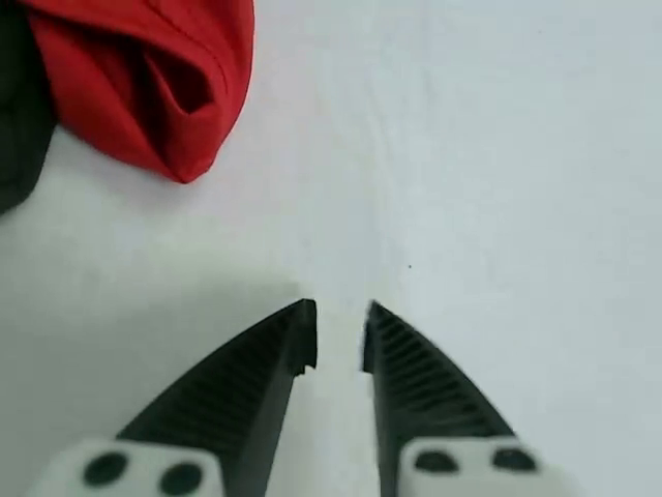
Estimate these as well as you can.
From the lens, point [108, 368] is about 135 mm away.
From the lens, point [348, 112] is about 166 mm away.
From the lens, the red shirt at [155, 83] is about 136 mm away.
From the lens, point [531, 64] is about 188 mm away.
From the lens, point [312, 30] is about 169 mm away.
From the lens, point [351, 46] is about 172 mm away.
